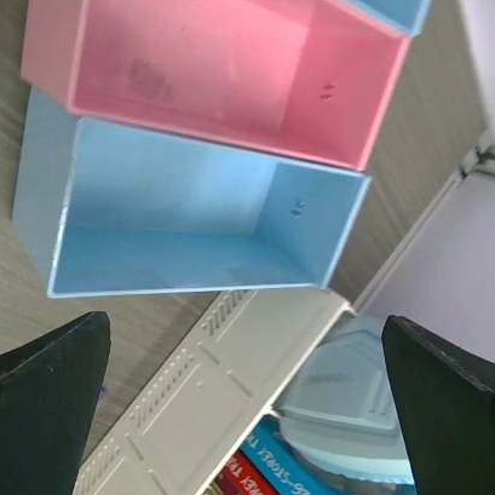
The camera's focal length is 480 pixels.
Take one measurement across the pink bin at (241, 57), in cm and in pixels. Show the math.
True span ≈ 17.9 cm
Edges: (27, 12), (393, 84)
Span in the image = sqrt((393 - 27)^2 + (84 - 12)^2) = 373 px
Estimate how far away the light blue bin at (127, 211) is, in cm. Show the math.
True span ≈ 17.9 cm
Edges: (17, 186), (333, 268)
Span in the image = sqrt((333 - 17)^2 + (268 - 186)^2) = 326 px
Depth = focal length * true span / span in the image = 480 * 17.9 / 326 = 26.4 cm
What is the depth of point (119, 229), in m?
0.28
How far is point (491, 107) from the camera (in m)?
0.49
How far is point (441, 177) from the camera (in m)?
0.47
